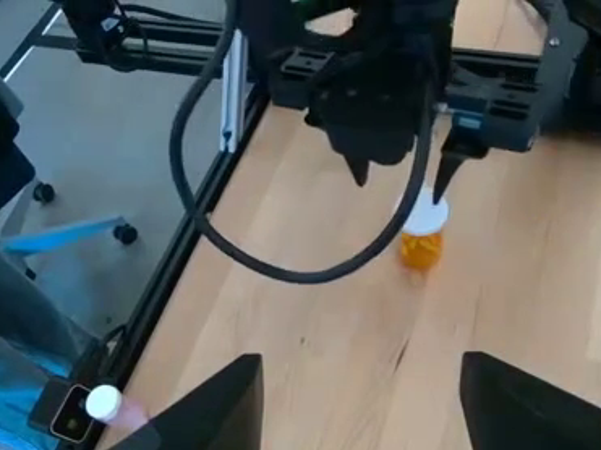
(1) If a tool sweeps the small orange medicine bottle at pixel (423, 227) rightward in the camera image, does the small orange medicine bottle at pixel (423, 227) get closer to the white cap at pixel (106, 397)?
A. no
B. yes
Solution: A
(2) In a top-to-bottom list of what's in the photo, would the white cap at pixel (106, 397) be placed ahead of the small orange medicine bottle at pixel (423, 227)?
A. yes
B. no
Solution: B
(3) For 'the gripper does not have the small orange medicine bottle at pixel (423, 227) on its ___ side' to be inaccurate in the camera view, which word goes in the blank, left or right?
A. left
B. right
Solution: B
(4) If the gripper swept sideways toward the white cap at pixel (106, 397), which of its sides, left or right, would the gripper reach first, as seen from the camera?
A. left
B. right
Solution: B
